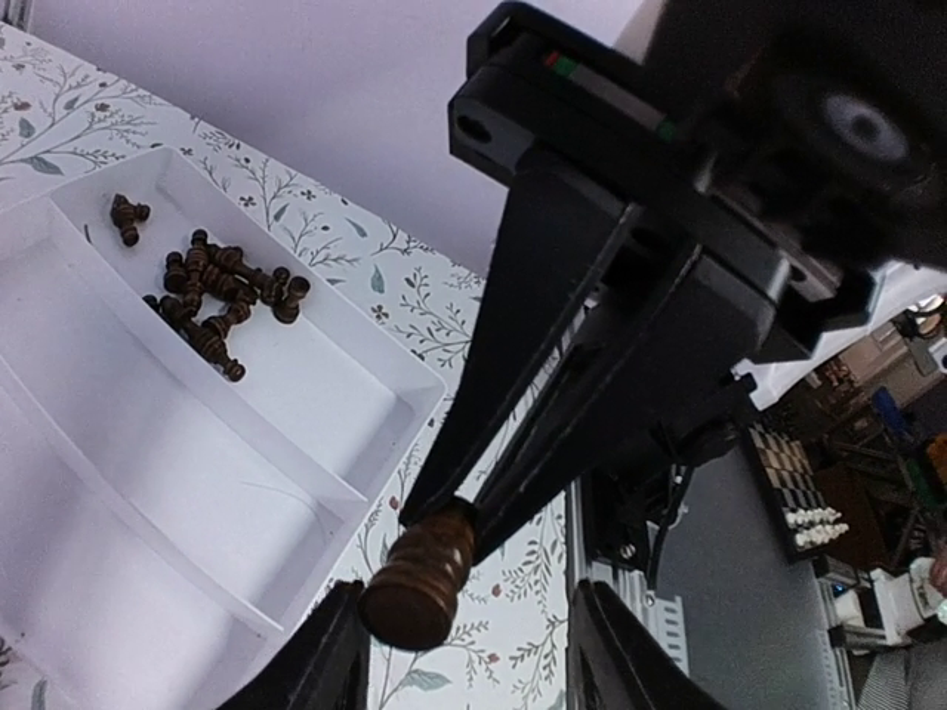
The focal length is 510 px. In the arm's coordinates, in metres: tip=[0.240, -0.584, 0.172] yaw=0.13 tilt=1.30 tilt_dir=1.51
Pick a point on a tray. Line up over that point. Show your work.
Tray: pixel (244, 481)
Spot straight below the gripper: (275, 670)
Offset right in the picture: about -0.034 m
Offset up in the picture: about 0.091 m
Picture right, in the arm's axes = (cos(yaw), sin(yaw)) = (cos(0.13), sin(0.13)) = (0.992, 0.130)
Picture up, in the arm's axes = (-sin(yaw), cos(yaw)) = (-0.130, 0.992)
Move = offset right * picture right + offset up * picture up = -0.034 * (0.992, 0.130) + 0.091 * (-0.130, 0.992) = (-0.046, 0.086) m
Goal = tip + move = (0.240, -0.584) + (-0.046, 0.086) = (0.194, -0.498) m
Length of the move = sqrt((-0.046)^2 + 0.086^2) = 0.098 m
Lined up to begin with (within 0.02 m)? 0.098 >= 0.02, so no
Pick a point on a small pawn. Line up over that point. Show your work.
Small pawn: pixel (287, 309)
Spot straight below the gripper: (275, 670)
Offset right in the picture: about -0.044 m (measured in the arm's xy plane; from this camera angle, the point appears right of the landing spot)
Offset up in the picture: about 0.208 m
Picture right, in the arm's axes = (cos(yaw), sin(yaw)) = (cos(0.13), sin(0.13)) = (0.992, 0.130)
Picture up, in the arm's axes = (-sin(yaw), cos(yaw)) = (-0.130, 0.992)
Move = offset right * picture right + offset up * picture up = -0.044 * (0.992, 0.130) + 0.208 * (-0.130, 0.992) = (-0.071, 0.201) m
Goal = tip + move = (0.240, -0.584) + (-0.071, 0.201) = (0.169, -0.383) m
Length of the move = sqrt((-0.071)^2 + 0.201^2) = 0.213 m
Lined up to begin with (within 0.02 m)? 0.213 >= 0.02, so no
